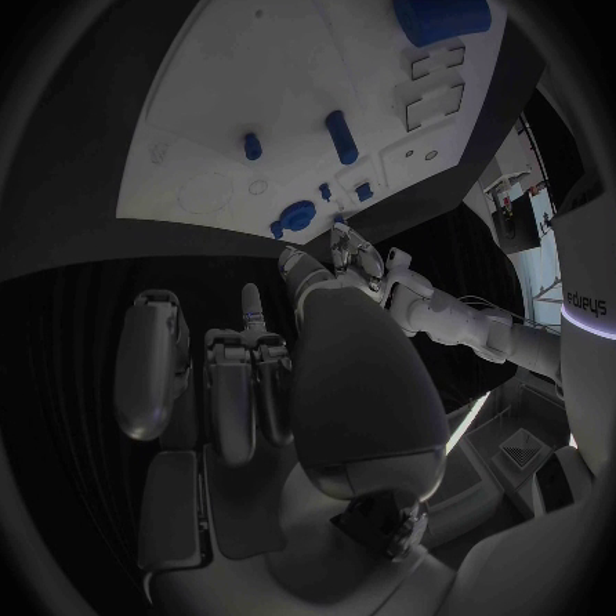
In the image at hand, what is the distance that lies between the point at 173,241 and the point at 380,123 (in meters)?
0.30

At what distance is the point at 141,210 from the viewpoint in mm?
138

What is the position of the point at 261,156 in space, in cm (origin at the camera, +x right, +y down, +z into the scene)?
(-4.1, -11.1, 14.4)

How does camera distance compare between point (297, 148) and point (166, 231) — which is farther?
point (166, 231)

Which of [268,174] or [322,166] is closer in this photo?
[268,174]

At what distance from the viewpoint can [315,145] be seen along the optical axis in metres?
0.15

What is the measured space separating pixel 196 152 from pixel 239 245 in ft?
0.72

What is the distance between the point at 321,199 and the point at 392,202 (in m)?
0.22

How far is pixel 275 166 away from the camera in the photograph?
16.3 centimetres

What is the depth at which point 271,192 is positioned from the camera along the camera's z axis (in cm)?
22.4

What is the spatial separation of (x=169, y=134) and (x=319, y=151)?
138mm

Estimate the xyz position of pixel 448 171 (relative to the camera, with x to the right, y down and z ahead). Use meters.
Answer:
(0.299, -0.230, 0.288)

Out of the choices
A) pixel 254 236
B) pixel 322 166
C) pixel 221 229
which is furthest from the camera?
pixel 254 236

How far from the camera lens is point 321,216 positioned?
1.134 feet

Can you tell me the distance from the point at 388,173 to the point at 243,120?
238 millimetres

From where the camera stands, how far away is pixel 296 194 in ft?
0.82

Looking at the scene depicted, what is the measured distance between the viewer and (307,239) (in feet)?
1.48

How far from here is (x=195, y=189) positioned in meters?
0.16

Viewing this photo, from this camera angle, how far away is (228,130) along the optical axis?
10.6 centimetres

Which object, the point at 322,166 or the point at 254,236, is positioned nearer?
the point at 322,166

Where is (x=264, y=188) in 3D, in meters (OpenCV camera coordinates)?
(-0.053, -0.120, 0.210)

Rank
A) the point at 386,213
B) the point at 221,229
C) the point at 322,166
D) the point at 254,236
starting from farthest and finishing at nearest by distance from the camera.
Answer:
the point at 386,213
the point at 254,236
the point at 221,229
the point at 322,166

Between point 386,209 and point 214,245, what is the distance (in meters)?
0.40
